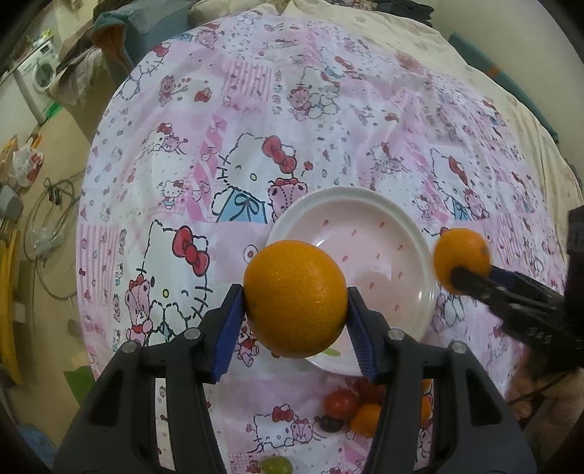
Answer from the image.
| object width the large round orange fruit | 5 centimeters |
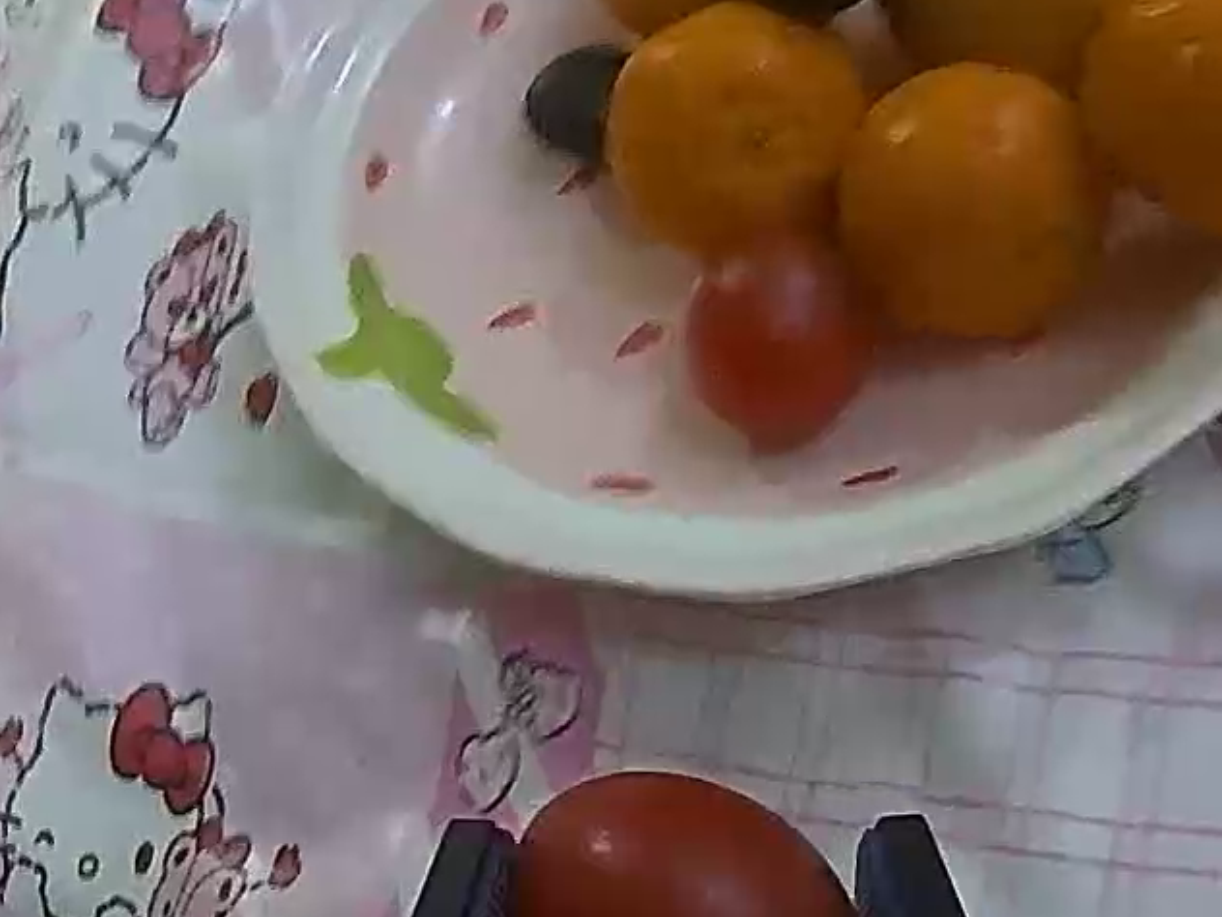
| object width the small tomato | 3 centimeters |
